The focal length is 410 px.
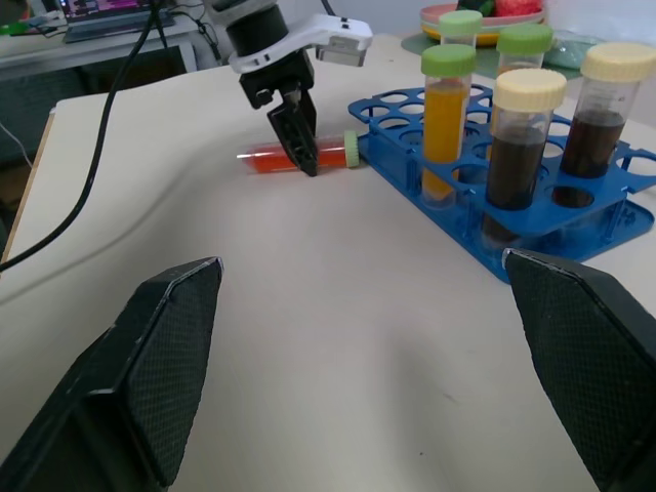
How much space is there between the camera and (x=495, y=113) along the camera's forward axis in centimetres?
21.7

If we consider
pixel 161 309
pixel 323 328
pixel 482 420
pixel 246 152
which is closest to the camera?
pixel 161 309

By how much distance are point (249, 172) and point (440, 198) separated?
0.192 meters

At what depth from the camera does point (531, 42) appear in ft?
0.854

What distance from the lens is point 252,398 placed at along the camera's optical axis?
210mm

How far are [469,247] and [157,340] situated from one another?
0.245 metres

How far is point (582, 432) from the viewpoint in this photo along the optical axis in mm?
70

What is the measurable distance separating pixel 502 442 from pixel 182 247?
0.252m

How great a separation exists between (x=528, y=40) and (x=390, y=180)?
5.53 inches

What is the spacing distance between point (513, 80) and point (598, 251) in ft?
0.426

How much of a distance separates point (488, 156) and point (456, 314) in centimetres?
13.5

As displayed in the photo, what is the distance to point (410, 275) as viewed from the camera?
26.8 cm

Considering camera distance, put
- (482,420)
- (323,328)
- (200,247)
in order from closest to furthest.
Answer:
(482,420) → (323,328) → (200,247)

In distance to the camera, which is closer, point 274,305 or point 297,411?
point 297,411

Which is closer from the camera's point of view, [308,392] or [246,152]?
[308,392]

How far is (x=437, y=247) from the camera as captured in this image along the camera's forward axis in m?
0.287

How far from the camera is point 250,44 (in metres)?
0.314

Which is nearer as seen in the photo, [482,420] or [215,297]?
[215,297]

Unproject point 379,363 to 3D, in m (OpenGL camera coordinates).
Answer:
(0.030, -0.062, -0.217)

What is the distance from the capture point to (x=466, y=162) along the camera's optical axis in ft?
0.937

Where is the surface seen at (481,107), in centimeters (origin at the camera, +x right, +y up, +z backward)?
(13.8, 12.3, -35.3)

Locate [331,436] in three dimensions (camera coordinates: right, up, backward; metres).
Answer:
(0.004, -0.088, -0.190)

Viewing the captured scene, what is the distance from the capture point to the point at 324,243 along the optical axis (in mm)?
304
